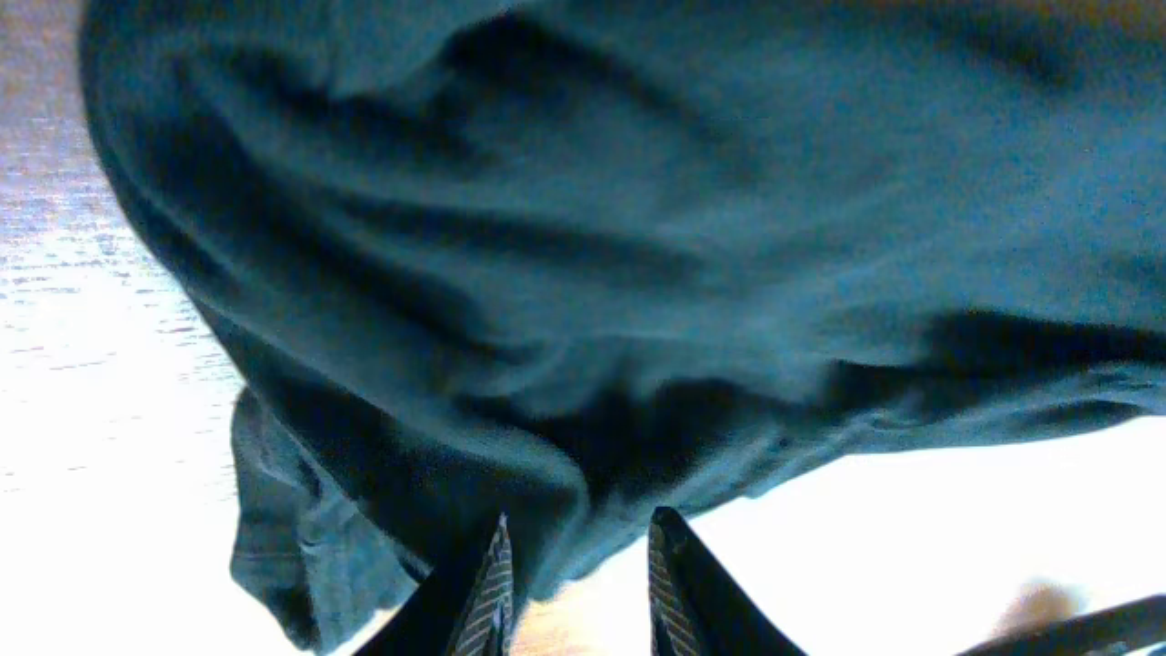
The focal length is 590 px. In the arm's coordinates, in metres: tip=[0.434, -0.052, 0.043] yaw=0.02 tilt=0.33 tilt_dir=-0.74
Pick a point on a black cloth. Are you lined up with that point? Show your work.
Black cloth: at (613, 254)
Going straight down, the gripper lands at: (534, 370)
Offset right in the picture ≈ 0.018 m
Offset up in the picture ≈ 0.022 m
Picture right, in the arm's axes = (cos(yaw), sin(yaw)) = (cos(0.02), sin(0.02)) = (1.000, 0.020)
Picture up, in the arm's axes = (-sin(yaw), cos(yaw)) = (-0.020, 1.000)
Move = offset right * picture right + offset up * picture up = 0.018 * (1.000, 0.020) + 0.022 * (-0.020, 1.000) = (0.018, 0.022) m
Target = tip + move = (0.434, -0.052) + (0.018, 0.022) = (0.452, -0.030) m
Distance to move = sqrt(0.018^2 + 0.022^2) = 0.028 m
Lined up (within 0.02 m)? 0.028 >= 0.02, so no
